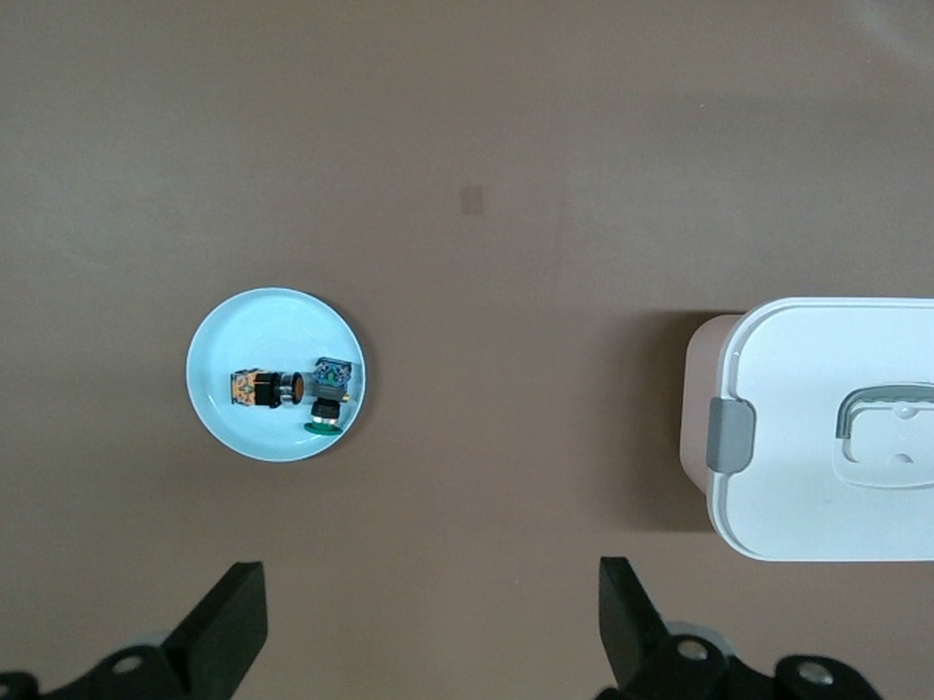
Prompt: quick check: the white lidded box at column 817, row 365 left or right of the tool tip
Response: right

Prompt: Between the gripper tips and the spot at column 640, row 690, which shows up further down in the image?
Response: The spot at column 640, row 690.

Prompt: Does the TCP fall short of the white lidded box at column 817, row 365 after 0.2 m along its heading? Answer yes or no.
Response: Yes.

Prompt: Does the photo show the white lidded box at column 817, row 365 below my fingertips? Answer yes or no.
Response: No.

